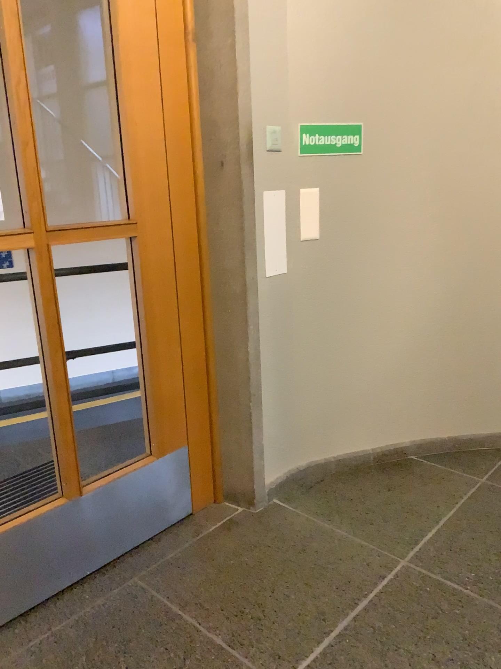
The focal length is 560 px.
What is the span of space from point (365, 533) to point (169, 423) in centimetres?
88

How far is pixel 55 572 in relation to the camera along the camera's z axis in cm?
188

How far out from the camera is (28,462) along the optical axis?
2846 millimetres

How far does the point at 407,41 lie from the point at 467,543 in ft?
6.57

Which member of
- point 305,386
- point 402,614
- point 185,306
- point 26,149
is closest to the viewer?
point 26,149

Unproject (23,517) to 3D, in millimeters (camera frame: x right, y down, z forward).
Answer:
(-704, 592, 1731)

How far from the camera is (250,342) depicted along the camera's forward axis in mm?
2170

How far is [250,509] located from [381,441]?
766 millimetres

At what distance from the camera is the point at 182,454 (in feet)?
7.38

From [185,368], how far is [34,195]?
87cm

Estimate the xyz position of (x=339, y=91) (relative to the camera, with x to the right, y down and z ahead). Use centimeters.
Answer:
(36, -95, 224)

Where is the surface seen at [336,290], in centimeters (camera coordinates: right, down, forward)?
(38, -16, 243)

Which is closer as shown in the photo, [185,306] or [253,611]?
[253,611]

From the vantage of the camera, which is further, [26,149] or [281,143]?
[281,143]

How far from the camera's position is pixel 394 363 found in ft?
8.59

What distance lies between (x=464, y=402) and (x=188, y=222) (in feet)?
5.39

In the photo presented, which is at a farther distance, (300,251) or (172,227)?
(300,251)

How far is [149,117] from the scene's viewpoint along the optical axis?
1860mm

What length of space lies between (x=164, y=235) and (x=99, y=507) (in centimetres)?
99

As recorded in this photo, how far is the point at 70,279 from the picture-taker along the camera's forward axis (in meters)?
2.90

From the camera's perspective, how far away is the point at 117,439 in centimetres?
299

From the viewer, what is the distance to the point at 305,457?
2.57 m

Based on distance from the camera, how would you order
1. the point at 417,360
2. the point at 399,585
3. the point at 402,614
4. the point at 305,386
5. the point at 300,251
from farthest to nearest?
1. the point at 417,360
2. the point at 305,386
3. the point at 300,251
4. the point at 399,585
5. the point at 402,614
